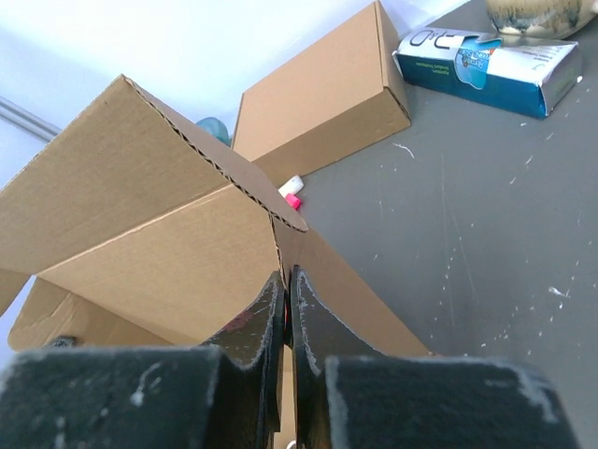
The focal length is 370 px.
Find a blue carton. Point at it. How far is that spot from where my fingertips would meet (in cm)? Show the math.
Where the fingertips would meet: pixel (289, 277), depth ≈ 14.9 cm
Blue carton: pixel (521, 75), depth ≈ 31.9 cm
Forward = object depth − fingertip depth = 31.9 − 14.9 = 17.0 cm
Right of the fingertips ≈ 20.0 cm
Down from the fingertips ≈ -15.4 cm
Total distance = √(forward² + right² + down²) = √(17.0² + 20.0² + (-15.4)²) = 30.4 cm
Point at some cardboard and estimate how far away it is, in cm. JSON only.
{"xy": [334, 100], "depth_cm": 44.6}
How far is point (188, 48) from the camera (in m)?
0.59
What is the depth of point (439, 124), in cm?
40.6
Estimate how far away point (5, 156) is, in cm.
71.7
